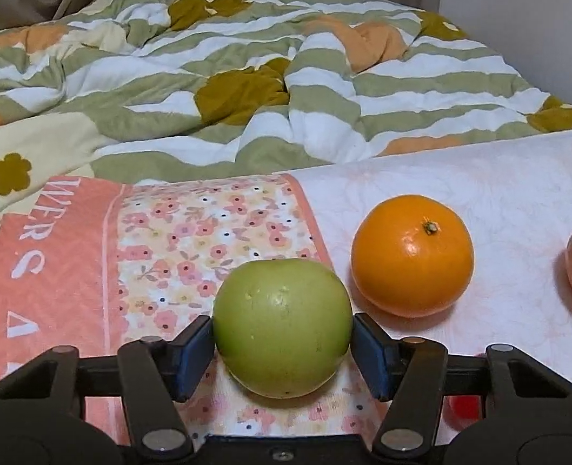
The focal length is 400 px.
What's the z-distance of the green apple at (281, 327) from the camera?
roughly 12.6 cm
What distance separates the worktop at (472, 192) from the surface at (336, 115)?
roughly 33.6 cm
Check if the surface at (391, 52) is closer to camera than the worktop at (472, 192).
nope
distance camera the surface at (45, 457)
roughly 5.0 cm
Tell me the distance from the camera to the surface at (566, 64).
roughly 80.7 cm
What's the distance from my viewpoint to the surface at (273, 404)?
roughly 15.8 cm
